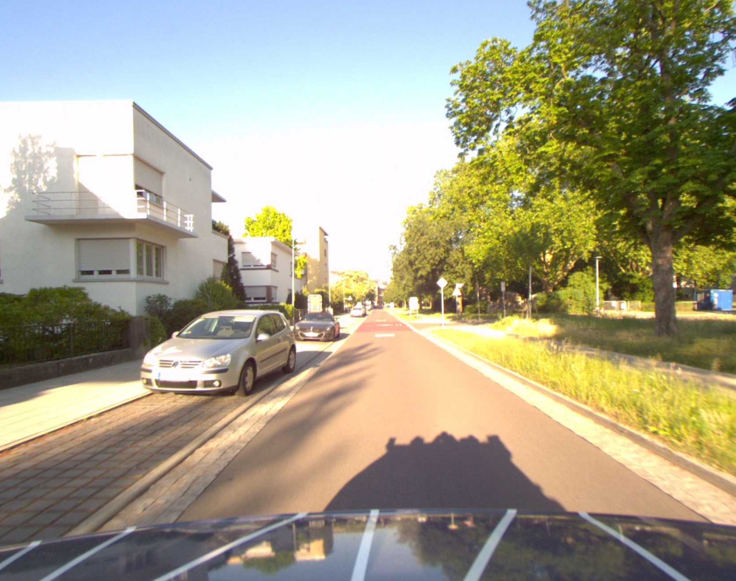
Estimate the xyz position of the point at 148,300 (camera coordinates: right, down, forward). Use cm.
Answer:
(-884, 43, 1653)

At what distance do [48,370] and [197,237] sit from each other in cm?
1221

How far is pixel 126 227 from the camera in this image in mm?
16160

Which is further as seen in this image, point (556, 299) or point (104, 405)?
point (556, 299)

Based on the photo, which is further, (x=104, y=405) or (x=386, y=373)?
(x=386, y=373)

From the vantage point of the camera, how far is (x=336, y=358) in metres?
13.2

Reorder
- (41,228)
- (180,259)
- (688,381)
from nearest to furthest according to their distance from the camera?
(688,381), (41,228), (180,259)

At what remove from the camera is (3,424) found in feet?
18.6

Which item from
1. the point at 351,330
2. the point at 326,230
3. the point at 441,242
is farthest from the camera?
the point at 326,230

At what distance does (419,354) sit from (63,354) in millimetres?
9963

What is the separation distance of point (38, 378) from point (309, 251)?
63.1 meters

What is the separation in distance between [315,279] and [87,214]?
176 feet

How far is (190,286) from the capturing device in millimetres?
20797

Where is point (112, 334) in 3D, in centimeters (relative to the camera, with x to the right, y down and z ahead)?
(-690, 120, 1102)

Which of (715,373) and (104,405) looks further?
(715,373)

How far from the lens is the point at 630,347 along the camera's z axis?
1123cm

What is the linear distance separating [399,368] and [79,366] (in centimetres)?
744

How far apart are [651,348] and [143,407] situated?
40.5 feet

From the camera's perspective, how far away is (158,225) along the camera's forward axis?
52.8 feet

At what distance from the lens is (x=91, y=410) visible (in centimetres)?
645

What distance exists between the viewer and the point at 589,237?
103 ft

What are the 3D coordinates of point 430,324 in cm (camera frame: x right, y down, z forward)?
(549, 304, 3531)

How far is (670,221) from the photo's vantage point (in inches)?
455
